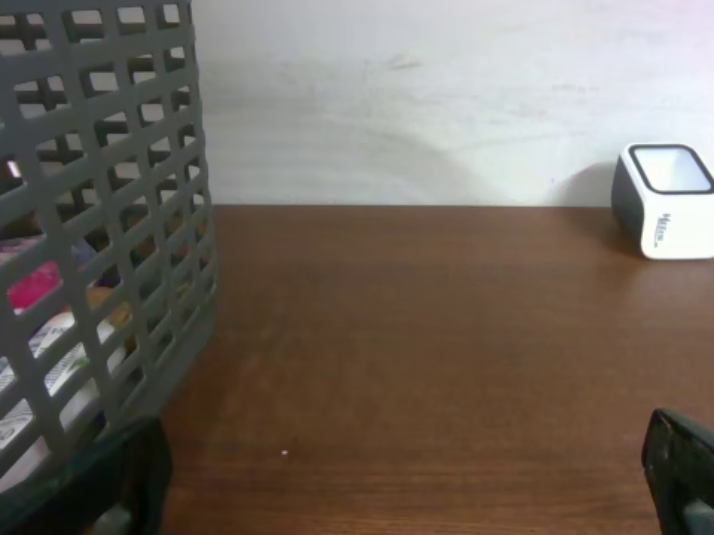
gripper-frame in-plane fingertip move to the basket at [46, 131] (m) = left by 0.134, up by 0.040
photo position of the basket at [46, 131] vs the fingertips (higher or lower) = higher
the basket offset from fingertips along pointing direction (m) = 0.110
